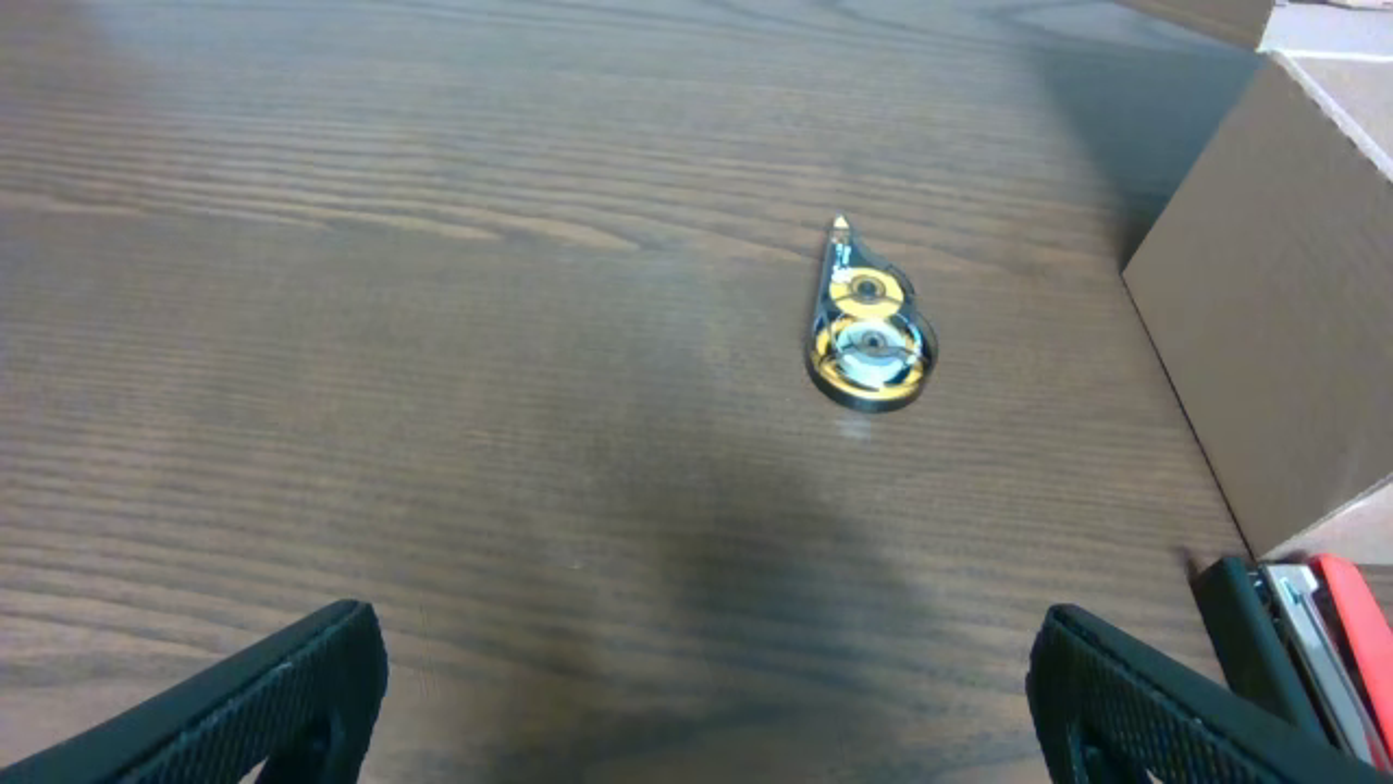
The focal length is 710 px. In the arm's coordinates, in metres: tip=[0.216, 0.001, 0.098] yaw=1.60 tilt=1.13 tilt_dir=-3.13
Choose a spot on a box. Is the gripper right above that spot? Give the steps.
Box: at (1259, 271)
Spot straight below the gripper: below the image
Offset right in the image ≈ 0.180 m
Offset up in the image ≈ 0.137 m
Image right, in the arm's axes = (cos(yaw), sin(yaw)) = (cos(1.60), sin(1.60)) = (-0.029, 1.000)
Image up, in the arm's axes = (-sin(yaw), cos(yaw)) = (-1.000, -0.029)
Move = offset right · image right + offset up · image up = 0.180 · (-0.029, 1.000) + 0.137 · (-1.000, -0.029) = (-0.142, 0.176) m
Goal = tip + move = (0.216, 0.001) + (-0.142, 0.176) = (0.074, 0.177) m
Distance to move = √((-0.142)² + 0.176²) = 0.226 m
Lined up (within 0.02 m)? 0.226 ≥ 0.02, so no
